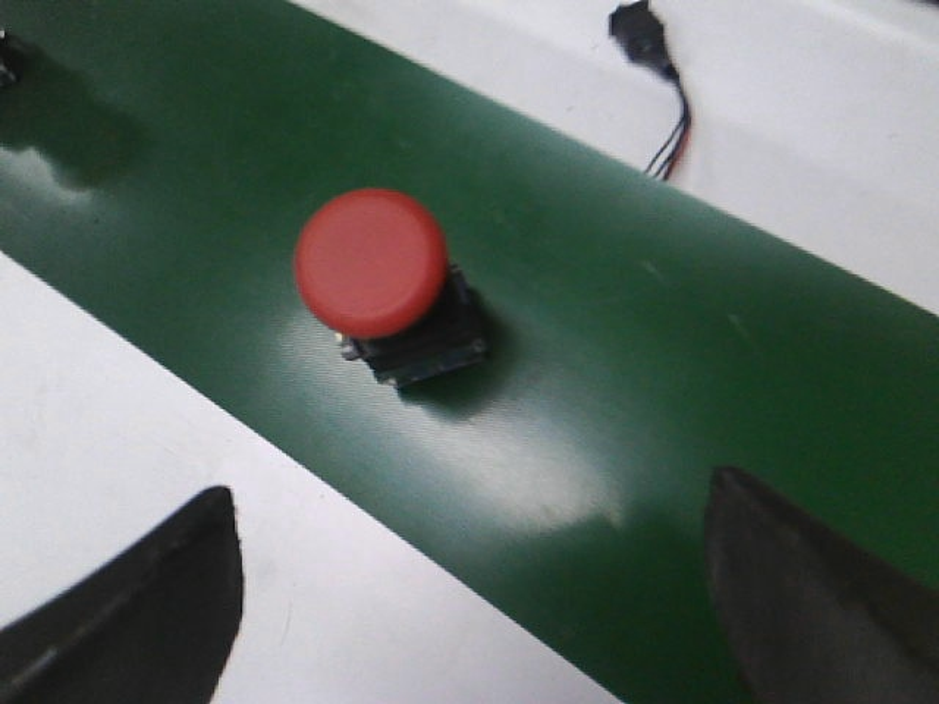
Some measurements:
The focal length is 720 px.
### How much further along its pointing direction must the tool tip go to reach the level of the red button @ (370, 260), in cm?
Looks like 5 cm.

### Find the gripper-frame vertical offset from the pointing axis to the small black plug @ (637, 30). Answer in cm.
It's 9 cm up in the gripper's frame.

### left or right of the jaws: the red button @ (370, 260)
left

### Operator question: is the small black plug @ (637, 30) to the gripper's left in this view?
no

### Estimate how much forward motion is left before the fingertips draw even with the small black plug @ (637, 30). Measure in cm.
25 cm or so.

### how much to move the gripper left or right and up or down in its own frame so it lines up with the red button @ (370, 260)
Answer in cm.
Move 2 cm left and 3 cm up.

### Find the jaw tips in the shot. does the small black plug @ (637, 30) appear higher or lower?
In the shot, the small black plug @ (637, 30) appears higher than the jaw tips.

